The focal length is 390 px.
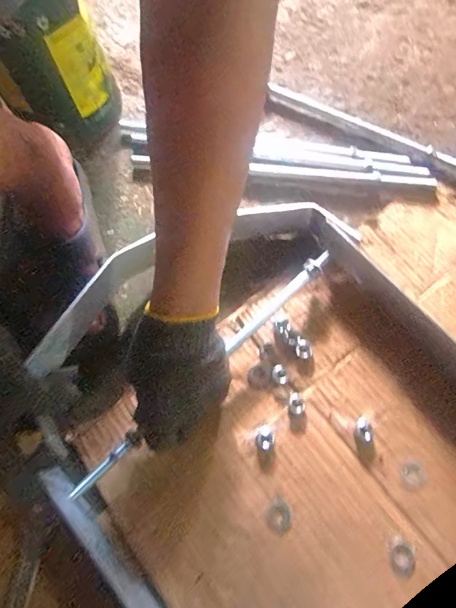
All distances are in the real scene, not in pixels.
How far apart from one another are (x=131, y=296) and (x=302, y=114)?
39.1 centimetres

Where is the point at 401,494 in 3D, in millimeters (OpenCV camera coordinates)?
(179, 195, 396)

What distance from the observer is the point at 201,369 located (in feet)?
1.305

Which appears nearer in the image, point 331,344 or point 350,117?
point 331,344

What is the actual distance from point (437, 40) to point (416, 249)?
1.444 feet

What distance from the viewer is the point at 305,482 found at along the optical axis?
403 mm

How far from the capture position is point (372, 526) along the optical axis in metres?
0.386

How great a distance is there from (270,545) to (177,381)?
0.613 feet

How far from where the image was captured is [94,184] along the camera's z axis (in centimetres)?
56.5

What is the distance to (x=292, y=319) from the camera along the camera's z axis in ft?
1.541

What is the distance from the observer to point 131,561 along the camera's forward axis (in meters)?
0.378

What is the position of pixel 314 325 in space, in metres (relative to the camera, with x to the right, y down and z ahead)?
(0.105, 0.027, 0.469)

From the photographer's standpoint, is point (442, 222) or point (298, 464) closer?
point (298, 464)

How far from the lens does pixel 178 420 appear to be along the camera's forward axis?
1.259 ft

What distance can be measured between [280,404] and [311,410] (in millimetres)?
35

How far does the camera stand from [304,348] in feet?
1.452

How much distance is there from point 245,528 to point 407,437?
19.6 cm

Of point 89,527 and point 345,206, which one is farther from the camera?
point 345,206

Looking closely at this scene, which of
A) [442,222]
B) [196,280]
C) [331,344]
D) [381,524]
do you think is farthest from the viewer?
[442,222]

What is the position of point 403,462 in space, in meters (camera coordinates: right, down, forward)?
(0.186, 0.167, 0.407)

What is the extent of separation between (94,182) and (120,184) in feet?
0.131

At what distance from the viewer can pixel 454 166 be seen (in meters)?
0.554

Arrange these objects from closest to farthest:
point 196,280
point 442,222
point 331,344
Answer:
1. point 196,280
2. point 331,344
3. point 442,222
